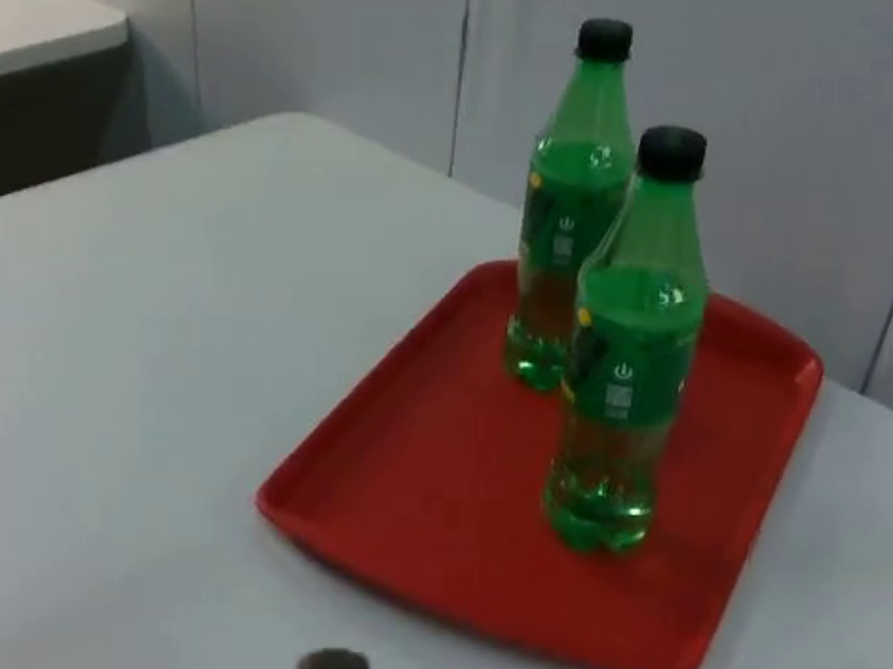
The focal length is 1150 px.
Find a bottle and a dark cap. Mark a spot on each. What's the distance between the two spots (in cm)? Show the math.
Bottle: pixel (582, 164), depth: about 68.7 cm
Dark cap: pixel (603, 40), depth: about 65.3 cm
Gap across the image: about 6.2 cm
Depth gap = 68.7 - 65.3 = 3.4 cm
Distance = sqrt(gap across the image^2 + depth gap^2) = sqrt(6.2^2 + 3.4^2) = 7.1 cm
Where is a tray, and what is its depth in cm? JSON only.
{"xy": [413, 491], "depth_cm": 70.4}
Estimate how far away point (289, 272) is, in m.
0.936
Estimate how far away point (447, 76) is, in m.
1.010
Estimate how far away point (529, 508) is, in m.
0.690
